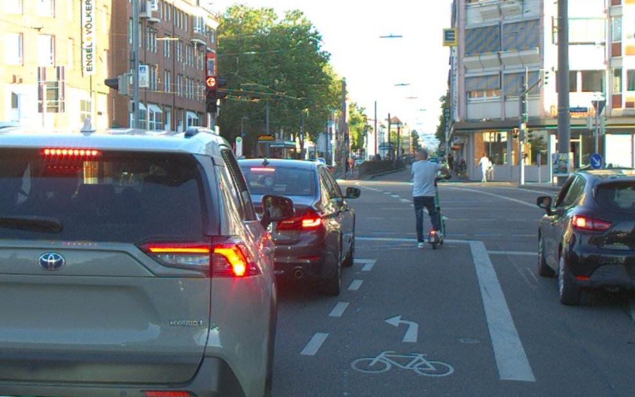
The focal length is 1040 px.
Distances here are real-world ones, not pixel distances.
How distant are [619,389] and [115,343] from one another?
14.6 ft

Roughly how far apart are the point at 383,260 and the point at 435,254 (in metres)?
1.39

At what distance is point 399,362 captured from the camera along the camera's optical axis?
822 centimetres

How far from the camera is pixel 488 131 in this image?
69.4 m

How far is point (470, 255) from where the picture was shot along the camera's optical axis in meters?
16.8

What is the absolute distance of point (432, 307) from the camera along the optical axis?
11.1 meters

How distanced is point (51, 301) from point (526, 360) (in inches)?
202

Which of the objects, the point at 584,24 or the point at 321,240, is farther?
the point at 584,24

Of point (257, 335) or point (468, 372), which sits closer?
point (257, 335)

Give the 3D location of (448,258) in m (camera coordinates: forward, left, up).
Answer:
(16.27, -2.01, -0.88)

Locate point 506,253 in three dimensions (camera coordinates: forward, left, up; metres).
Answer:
(17.31, -3.08, -0.85)

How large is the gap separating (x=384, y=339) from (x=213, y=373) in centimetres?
498

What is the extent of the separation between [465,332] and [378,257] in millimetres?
6523

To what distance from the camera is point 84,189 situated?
13.9ft

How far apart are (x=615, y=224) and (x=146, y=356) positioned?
26.2 feet

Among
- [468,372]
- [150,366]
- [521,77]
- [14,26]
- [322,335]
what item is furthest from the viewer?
[14,26]

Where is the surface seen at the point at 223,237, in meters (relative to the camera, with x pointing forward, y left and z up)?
(4.41, 0.40, -0.16)

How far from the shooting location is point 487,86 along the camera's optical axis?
68.8m

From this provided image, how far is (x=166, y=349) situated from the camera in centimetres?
422

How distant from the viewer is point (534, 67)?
6582 cm

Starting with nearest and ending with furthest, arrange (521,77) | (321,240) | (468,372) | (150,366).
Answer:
(150,366), (468,372), (321,240), (521,77)

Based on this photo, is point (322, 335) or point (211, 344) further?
point (322, 335)

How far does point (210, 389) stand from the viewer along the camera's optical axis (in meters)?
4.17
